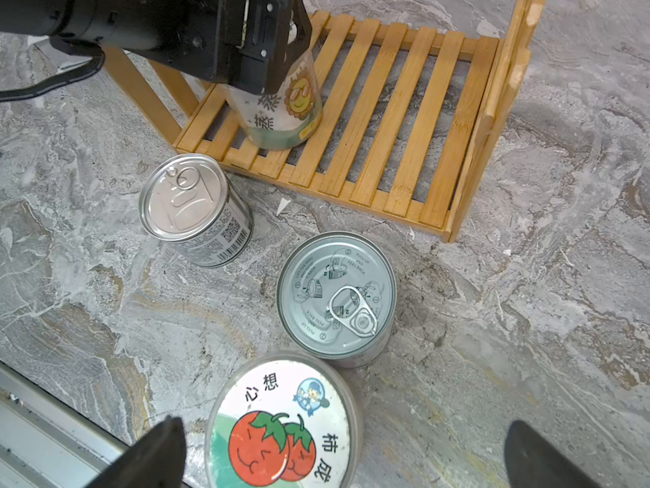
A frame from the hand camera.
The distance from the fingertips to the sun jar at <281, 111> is 0.25 meters.
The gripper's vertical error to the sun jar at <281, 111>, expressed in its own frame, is 0.05 meters up.
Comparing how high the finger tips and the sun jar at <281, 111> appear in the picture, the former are lower.
